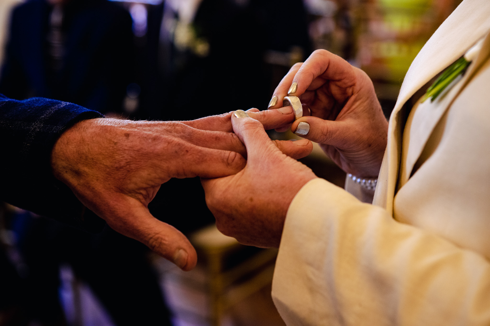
> How much further from the camera does the pearl bracelet at pixel (364, 182) appear to be than pixel (444, 157)?
about 13.8 cm
> How much further from the camera does pixel (122, 221) appear to be than pixel (460, 206)?
about 5.7 cm
> How far is pixel (401, 253) from where the picture was taken?
about 23.9 cm
